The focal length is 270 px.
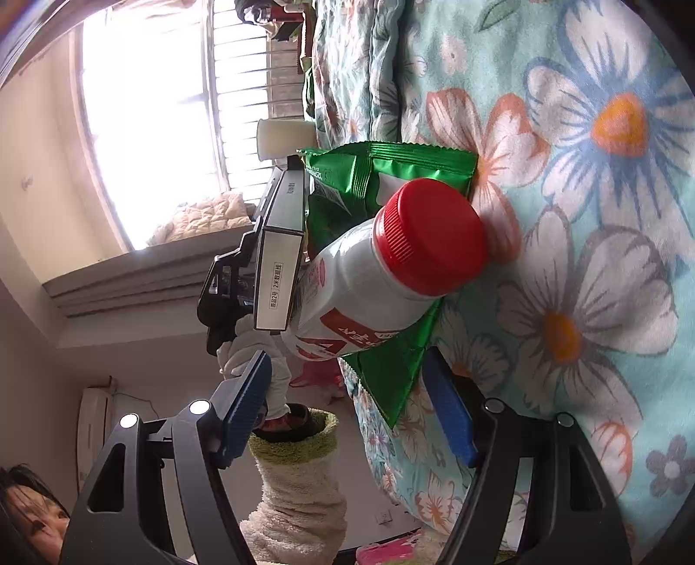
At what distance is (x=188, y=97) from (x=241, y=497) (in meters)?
2.998

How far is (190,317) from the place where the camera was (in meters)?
1.395

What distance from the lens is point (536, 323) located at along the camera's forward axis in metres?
0.069

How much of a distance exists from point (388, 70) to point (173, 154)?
2.568 metres

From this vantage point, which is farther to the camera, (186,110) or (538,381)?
(186,110)

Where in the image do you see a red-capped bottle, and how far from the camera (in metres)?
(391,270), 0.087 metres

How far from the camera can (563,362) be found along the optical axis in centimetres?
5.7

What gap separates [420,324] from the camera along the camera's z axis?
0.490ft

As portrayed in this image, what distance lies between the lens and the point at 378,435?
0.292m

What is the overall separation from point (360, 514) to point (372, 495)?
151 millimetres

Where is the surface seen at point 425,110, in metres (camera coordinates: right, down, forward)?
(0.038, -0.084, 0.102)

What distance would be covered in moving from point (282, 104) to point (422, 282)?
2345 millimetres

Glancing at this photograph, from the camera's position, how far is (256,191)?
7.547ft

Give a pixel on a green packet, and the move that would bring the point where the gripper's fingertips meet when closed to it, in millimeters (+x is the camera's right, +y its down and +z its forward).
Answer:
(391, 378), offset (35, 34, 65)

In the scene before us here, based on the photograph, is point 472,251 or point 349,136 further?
point 349,136

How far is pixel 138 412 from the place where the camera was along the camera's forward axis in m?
1.377

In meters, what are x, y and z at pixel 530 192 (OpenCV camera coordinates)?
(0.056, -0.029, 0.063)

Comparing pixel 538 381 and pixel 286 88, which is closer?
pixel 538 381

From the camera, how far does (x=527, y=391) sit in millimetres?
73
